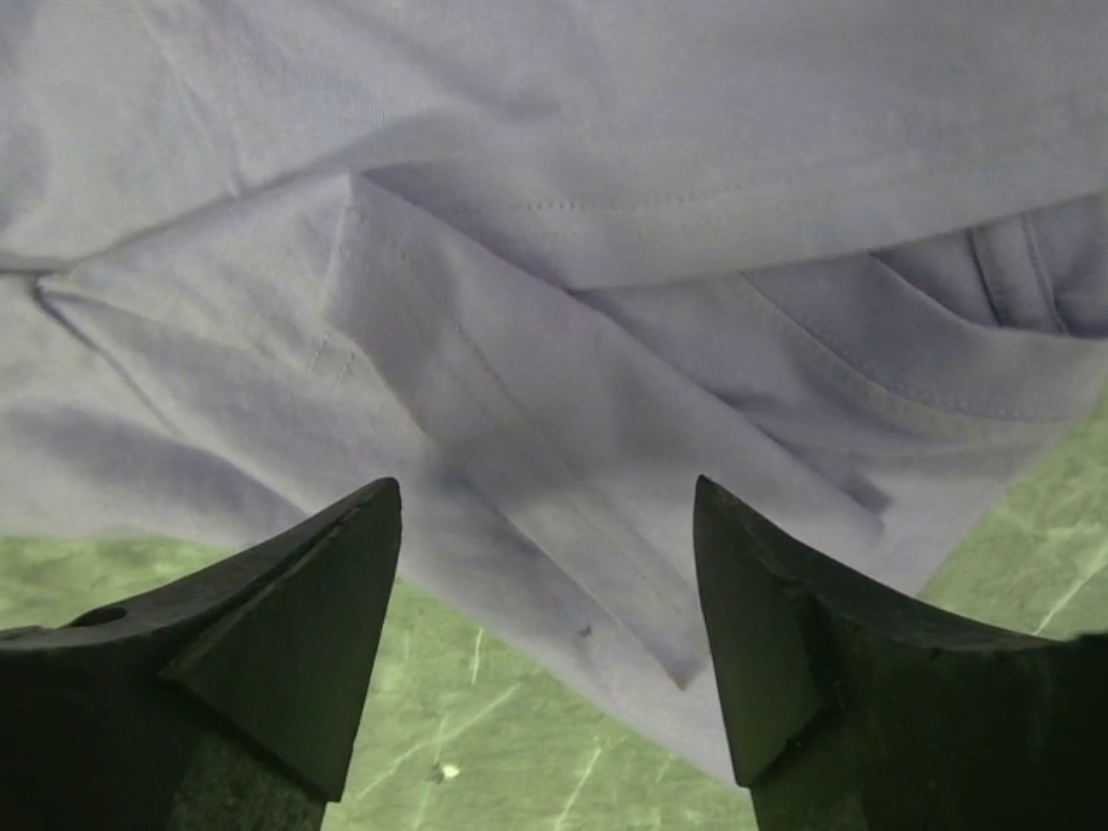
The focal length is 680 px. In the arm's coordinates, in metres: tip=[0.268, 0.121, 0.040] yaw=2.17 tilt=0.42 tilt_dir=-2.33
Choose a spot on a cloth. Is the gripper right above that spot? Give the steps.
Cloth: at (329, 246)
Where the gripper would land: (556, 443)
Gap right in the picture ≈ -0.049 m
Gap up in the picture ≈ 0.049 m
Picture right, in the arm's axes = (cos(yaw), sin(yaw)) = (cos(2.17), sin(2.17)) = (-0.564, 0.826)
Picture up, in the arm's axes = (-sin(yaw), cos(yaw)) = (-0.826, -0.564)
Move = gap right * picture right + gap up * picture up = -0.049 * (-0.564, 0.826) + 0.049 * (-0.826, -0.564) = (-0.013, -0.068) m
Target = tip + move = (0.268, 0.121) + (-0.013, -0.068) = (0.255, 0.053) m
Distance to move = sqrt((-0.013)^2 + (-0.068)^2) = 0.069 m
Lined up (within 0.02 m)? 0.069 >= 0.02, so no
